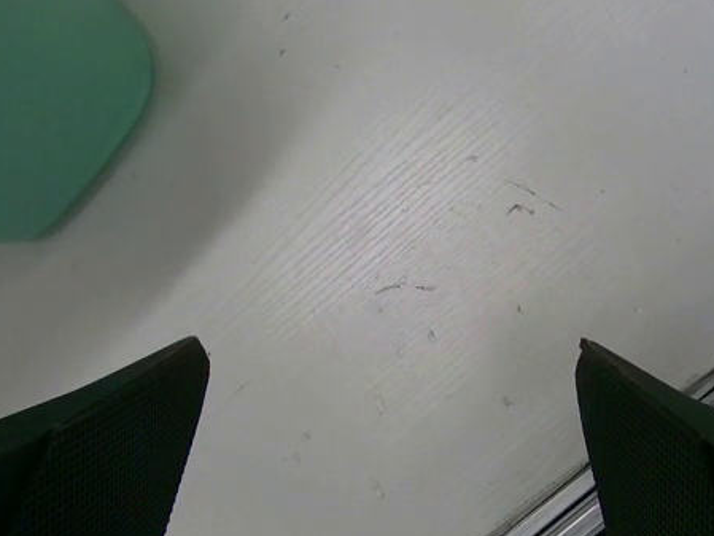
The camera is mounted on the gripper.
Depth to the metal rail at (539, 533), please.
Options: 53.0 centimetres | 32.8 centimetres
32.8 centimetres
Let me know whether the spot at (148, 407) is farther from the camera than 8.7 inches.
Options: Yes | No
No
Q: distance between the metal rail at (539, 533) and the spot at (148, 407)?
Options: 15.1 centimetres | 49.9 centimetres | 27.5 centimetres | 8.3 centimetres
27.5 centimetres
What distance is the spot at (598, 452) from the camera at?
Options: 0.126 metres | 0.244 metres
0.126 metres
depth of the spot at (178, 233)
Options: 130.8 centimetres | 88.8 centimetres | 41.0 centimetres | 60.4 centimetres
41.0 centimetres
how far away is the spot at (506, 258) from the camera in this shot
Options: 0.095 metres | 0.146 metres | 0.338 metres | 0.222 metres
0.338 metres
